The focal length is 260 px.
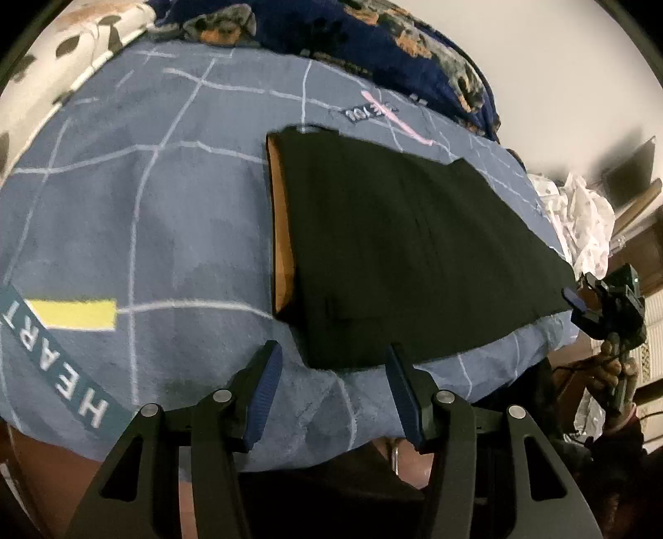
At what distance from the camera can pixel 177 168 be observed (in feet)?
0.46

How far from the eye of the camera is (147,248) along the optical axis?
114 mm

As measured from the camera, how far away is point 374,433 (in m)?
0.14

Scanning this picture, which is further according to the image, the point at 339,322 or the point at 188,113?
the point at 188,113

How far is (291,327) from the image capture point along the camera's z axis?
0.476ft

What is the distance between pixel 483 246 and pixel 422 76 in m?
0.34

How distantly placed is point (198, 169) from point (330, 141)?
10.3 centimetres

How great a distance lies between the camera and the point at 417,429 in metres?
0.07

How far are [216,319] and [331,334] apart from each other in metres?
0.06

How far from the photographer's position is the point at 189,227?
12.7 cm

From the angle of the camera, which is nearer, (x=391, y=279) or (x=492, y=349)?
(x=391, y=279)

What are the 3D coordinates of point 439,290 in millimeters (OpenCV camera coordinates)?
(85, 7, 190)

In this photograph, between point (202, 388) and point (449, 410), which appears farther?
point (202, 388)

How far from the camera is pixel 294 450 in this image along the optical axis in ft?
0.37

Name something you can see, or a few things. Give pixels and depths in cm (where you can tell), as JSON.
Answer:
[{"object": "orange-lined waistband", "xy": [281, 231], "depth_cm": 15.7}, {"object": "blue-grey bedspread", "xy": [145, 216], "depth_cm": 11.9}, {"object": "white crumpled cloth", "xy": [584, 224]}]

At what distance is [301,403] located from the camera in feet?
0.40

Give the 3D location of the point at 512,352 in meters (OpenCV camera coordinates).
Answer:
(0.203, 0.081, 0.227)

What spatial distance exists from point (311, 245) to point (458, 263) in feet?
0.47
